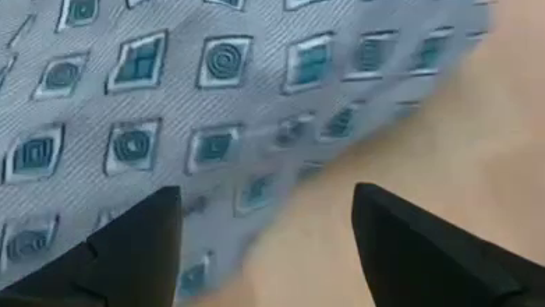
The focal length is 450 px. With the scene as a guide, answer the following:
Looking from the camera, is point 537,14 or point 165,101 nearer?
point 165,101

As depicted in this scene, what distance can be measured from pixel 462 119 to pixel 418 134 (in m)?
0.02

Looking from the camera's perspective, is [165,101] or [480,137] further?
[480,137]

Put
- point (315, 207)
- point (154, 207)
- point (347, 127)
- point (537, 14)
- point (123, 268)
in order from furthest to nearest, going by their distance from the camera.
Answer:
point (537, 14), point (315, 207), point (347, 127), point (154, 207), point (123, 268)

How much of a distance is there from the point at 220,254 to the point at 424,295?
114 millimetres

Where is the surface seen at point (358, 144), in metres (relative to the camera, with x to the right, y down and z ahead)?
(0.039, -0.005, 0.215)

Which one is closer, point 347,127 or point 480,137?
point 347,127

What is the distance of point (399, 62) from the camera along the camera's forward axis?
6.74 inches

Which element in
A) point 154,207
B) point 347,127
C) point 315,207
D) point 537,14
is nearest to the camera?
point 154,207

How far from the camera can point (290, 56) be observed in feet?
0.50

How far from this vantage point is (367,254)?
100 millimetres

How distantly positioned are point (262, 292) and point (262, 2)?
0.376 ft

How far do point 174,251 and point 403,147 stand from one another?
14.8cm

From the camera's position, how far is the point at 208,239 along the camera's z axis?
0.17 m

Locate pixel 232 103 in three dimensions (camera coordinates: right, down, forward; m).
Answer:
(-0.014, -0.017, 0.148)

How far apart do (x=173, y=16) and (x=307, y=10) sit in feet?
0.15

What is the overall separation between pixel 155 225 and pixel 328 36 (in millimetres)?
100

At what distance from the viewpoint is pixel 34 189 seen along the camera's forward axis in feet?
0.43

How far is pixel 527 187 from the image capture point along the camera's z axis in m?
0.21

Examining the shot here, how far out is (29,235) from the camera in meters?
0.14

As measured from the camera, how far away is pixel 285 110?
15.5 cm

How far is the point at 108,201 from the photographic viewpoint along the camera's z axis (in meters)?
0.14

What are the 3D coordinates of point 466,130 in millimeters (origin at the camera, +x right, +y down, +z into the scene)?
(90, -11, 220)
